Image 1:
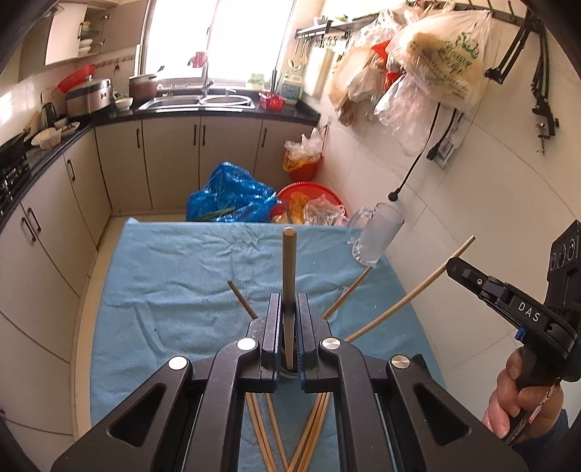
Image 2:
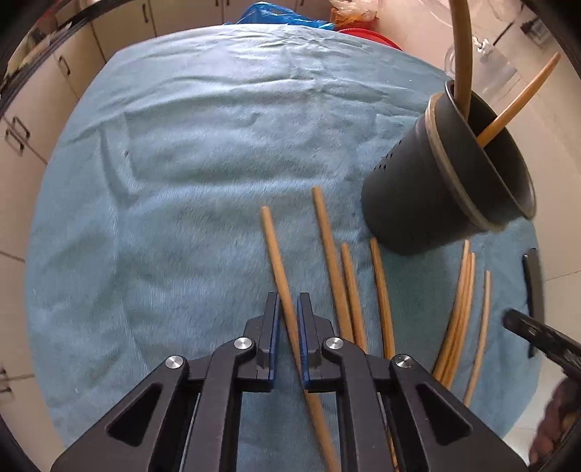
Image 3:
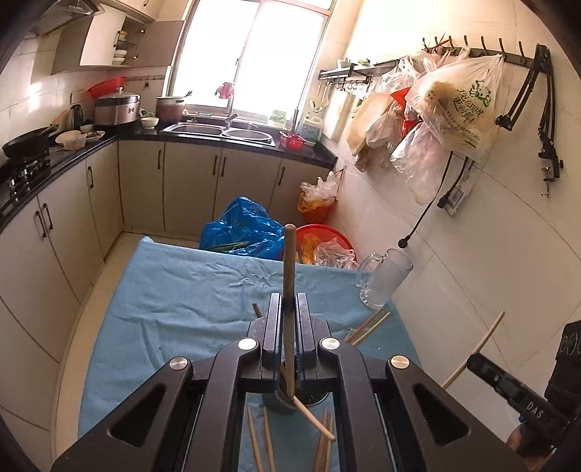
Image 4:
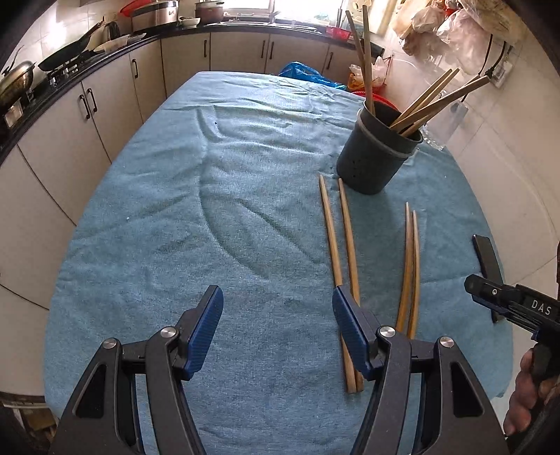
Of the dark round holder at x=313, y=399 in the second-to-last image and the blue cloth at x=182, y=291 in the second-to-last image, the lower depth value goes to the dark round holder.
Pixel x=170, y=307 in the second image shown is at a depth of 11.8 centimetres.
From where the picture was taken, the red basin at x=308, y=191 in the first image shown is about 98.2 centimetres away.
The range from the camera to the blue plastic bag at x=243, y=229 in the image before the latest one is 87.9 centimetres.
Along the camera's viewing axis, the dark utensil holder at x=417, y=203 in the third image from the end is 10.2 centimetres out.
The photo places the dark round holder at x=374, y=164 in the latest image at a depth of 21.8 centimetres.
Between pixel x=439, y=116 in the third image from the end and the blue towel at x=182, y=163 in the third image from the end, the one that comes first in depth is pixel x=439, y=116 in the third image from the end.
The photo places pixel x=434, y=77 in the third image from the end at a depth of 25.7 centimetres.
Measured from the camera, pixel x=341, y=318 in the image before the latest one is 49.6 centimetres away.
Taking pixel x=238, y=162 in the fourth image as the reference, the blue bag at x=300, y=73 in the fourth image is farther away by 44.1 centimetres.
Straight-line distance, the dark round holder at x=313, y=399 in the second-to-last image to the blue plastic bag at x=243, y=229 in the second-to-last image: 71.9 centimetres.
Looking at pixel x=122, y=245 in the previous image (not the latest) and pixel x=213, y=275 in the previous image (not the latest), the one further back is pixel x=122, y=245 in the previous image (not the latest).
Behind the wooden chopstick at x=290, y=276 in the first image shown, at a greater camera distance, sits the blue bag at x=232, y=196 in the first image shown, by 71.0 centimetres.
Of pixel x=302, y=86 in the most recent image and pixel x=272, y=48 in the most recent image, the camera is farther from pixel x=272, y=48 in the most recent image.
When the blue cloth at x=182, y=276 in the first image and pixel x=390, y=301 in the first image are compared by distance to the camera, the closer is the blue cloth at x=182, y=276 in the first image.
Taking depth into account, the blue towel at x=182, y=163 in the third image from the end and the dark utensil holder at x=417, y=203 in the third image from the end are 15.4 centimetres apart.
